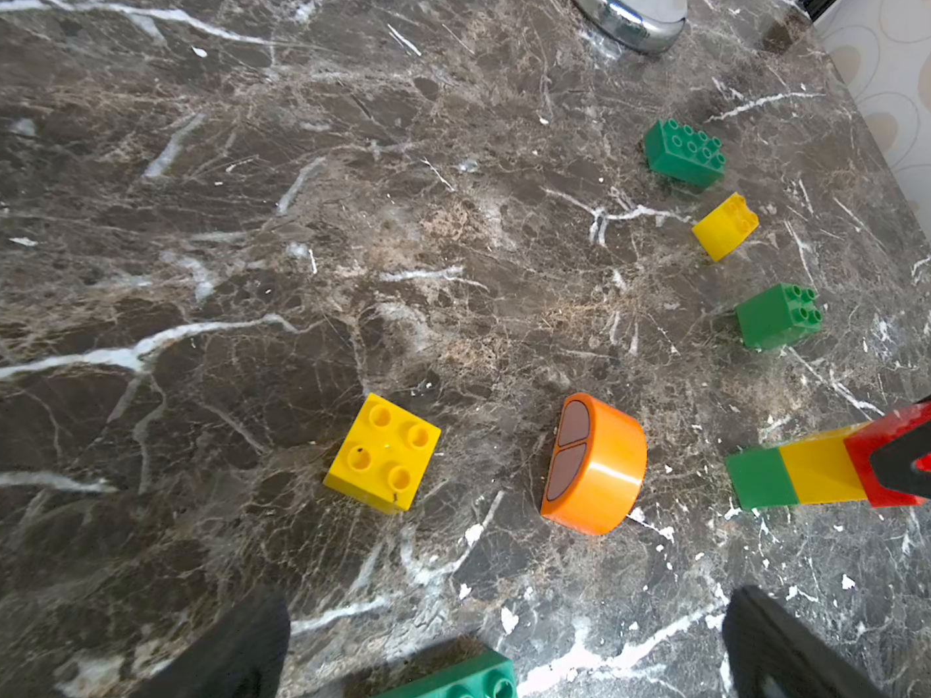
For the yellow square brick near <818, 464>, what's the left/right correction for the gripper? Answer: 167 mm to the right, more or less.
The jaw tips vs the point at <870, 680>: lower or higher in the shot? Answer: The jaw tips are higher in the shot.
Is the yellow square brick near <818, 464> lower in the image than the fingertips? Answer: No.
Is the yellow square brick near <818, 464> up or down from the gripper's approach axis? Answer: You'd move down.
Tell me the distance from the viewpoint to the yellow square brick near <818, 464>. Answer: Maybe 233 mm.
